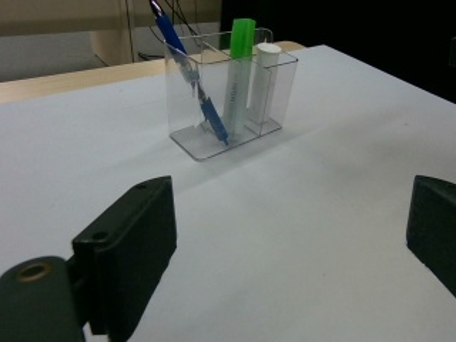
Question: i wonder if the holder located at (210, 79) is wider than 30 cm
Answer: Nope.

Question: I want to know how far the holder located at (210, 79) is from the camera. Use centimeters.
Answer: Roughly 25.9 cm from the viewpoint.

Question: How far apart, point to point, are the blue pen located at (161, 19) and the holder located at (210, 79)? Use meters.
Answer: I get 0.068 m.

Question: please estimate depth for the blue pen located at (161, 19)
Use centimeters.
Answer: I'd estimate 26.3 cm.

